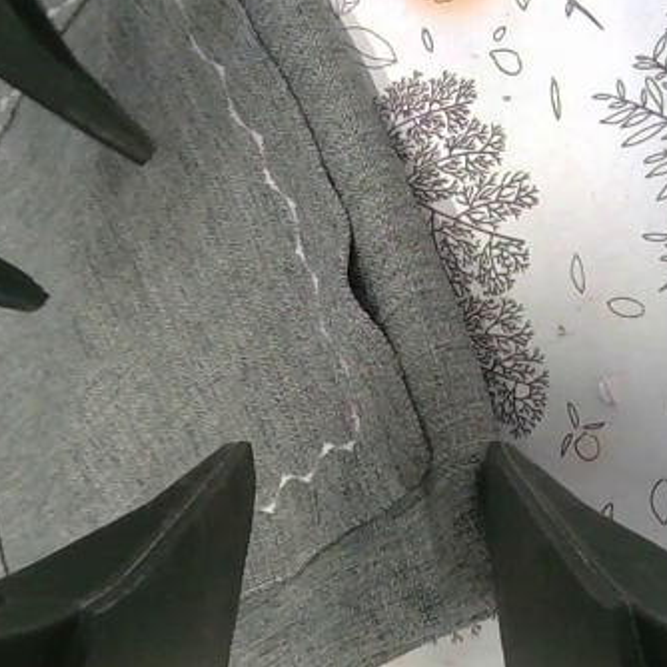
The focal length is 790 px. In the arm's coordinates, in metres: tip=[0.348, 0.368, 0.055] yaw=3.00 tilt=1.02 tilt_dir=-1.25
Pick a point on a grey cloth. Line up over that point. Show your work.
Grey cloth: pixel (246, 282)
Spot straight below the gripper: (439, 448)
Gap right in the image ≈ -0.068 m
Gap up in the image ≈ 0.040 m
Image right, in the arm's axes = (cos(yaw), sin(yaw)) = (cos(3.00), sin(3.00)) = (-0.990, 0.141)
Image up, in the arm's axes = (-sin(yaw), cos(yaw)) = (-0.141, -0.990)
Move = gap right × image right + gap up × image up = -0.068 × (-0.990, 0.141) + 0.040 × (-0.141, -0.990) = (0.062, -0.049) m
Target = tip + move = (0.348, 0.368) + (0.062, -0.049) = (0.410, 0.319) m
Length of the move = √(0.062² + (-0.049)²) = 0.079 m
Lined up before the move (within 0.02 m)? 0.079 ≥ 0.02, so no
